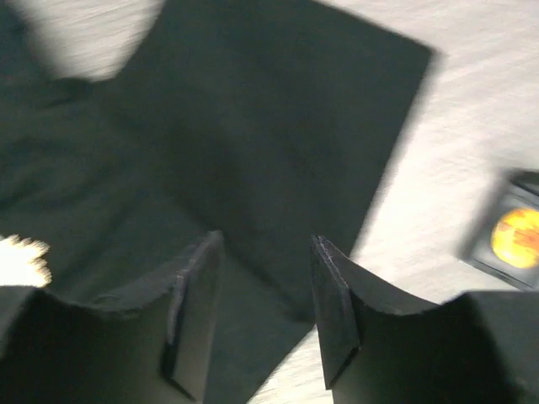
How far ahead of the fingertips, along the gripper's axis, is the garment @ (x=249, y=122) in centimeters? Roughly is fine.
11 centimeters
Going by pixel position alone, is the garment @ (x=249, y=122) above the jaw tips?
Yes
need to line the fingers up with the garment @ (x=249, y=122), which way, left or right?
Left
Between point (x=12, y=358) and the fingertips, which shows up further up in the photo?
The fingertips
